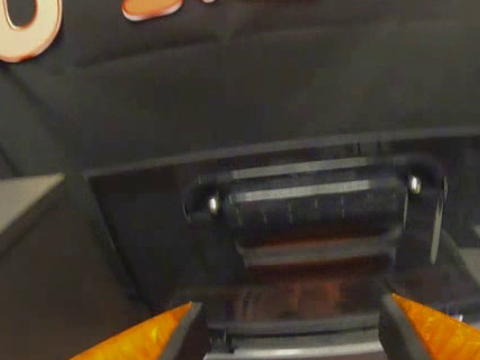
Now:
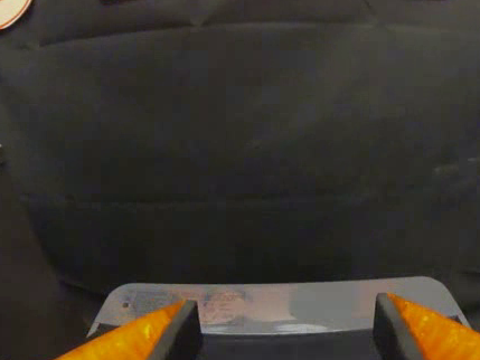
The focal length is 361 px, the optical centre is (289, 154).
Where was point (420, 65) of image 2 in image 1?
[443, 60]
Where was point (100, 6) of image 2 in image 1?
[128, 26]
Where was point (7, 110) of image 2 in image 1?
[49, 132]
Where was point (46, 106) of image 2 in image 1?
[86, 126]
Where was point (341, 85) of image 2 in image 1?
[371, 85]
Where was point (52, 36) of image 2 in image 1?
[84, 58]
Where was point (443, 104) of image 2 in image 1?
[470, 96]
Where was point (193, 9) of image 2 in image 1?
[219, 23]
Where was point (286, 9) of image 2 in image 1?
[310, 15]
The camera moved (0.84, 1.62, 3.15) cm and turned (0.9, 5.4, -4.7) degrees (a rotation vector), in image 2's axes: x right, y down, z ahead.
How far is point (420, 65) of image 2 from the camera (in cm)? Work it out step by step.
Match in image 1: (443, 60)
Lens distortion: too large to triangulate
Depth ≈ 65.7 cm
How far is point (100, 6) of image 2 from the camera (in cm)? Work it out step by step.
Match in image 1: (128, 26)
Lens distortion: too large to triangulate
Depth ≈ 55.6 cm
